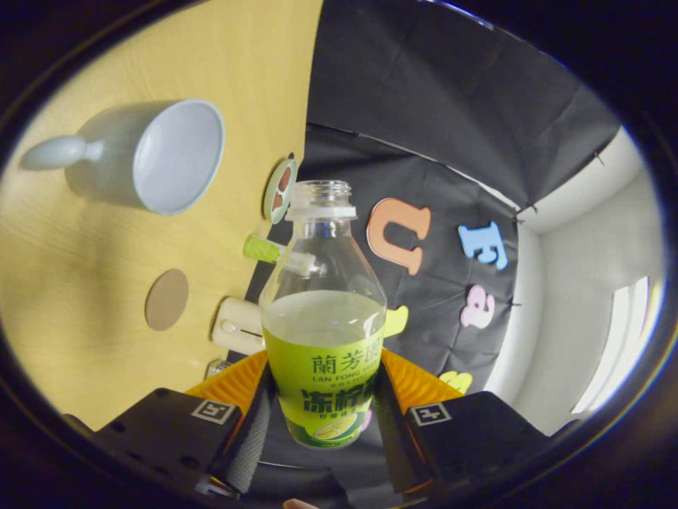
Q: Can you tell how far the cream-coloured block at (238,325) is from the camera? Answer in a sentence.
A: Relative to the camera, the cream-coloured block at (238,325) sits at a depth of 0.448 m.
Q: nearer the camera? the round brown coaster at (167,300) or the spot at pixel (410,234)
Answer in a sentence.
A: Comparing the round brown coaster at (167,300) and the spot at pixel (410,234), the smaller distance from the camera belongs to the round brown coaster at (167,300).
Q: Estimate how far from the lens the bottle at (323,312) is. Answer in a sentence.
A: In camera coordinates, the bottle at (323,312) has a depth of 0.093 m.
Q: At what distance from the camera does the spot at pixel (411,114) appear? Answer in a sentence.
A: From the lens, the spot at pixel (411,114) is about 0.770 m away.
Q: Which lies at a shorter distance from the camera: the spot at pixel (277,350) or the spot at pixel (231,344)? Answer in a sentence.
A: Between the spot at pixel (231,344) and the spot at pixel (277,350), the nearer to the camera turns out to be the spot at pixel (277,350).
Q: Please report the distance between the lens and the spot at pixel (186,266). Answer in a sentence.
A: Measured from the camera, the spot at pixel (186,266) is 0.304 m away.
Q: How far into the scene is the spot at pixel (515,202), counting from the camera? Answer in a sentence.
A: In this image, the depth of the spot at pixel (515,202) is roughly 1.103 m.
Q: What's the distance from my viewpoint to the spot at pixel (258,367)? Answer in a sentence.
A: The range from the camera to the spot at pixel (258,367) is 0.108 m.
